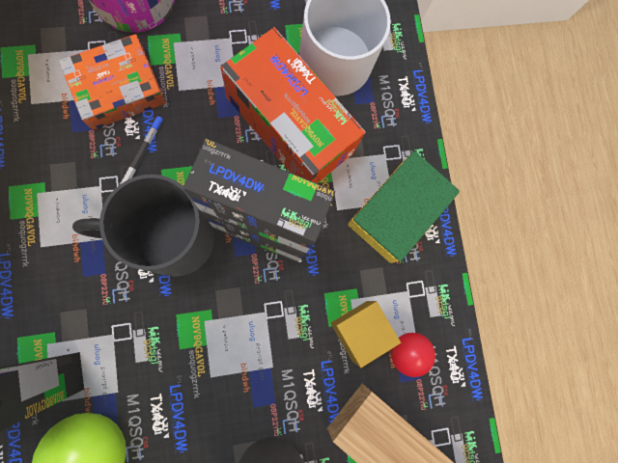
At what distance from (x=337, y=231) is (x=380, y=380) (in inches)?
6.33

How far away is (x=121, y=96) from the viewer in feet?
1.497

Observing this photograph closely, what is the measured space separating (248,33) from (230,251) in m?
0.245

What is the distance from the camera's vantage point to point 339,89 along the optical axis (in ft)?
1.618

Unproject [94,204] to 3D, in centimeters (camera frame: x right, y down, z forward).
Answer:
(-22.0, -2.8, 46.8)

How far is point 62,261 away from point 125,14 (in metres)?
0.257

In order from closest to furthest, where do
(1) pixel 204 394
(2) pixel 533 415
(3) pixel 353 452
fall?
1. (3) pixel 353 452
2. (1) pixel 204 394
3. (2) pixel 533 415

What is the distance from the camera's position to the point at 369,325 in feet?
1.415

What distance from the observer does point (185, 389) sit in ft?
1.479

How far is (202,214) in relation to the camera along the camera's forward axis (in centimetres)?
39.5

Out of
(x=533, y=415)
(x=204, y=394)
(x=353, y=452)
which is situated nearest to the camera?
(x=353, y=452)

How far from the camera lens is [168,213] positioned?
47.0 centimetres

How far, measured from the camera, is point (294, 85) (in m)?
0.431

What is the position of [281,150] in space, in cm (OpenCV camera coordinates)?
(-2.8, -8.1, 45.7)

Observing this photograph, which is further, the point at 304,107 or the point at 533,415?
the point at 533,415

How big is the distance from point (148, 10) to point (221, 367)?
0.371m

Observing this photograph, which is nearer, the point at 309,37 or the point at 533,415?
the point at 309,37

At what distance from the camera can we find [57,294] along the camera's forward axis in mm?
453

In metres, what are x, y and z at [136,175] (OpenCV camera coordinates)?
(-0.180, -0.059, 0.477)

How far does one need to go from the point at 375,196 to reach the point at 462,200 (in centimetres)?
106.8

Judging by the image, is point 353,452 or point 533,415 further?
point 533,415

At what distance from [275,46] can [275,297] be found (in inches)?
9.73

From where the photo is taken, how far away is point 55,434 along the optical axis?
0.383 meters
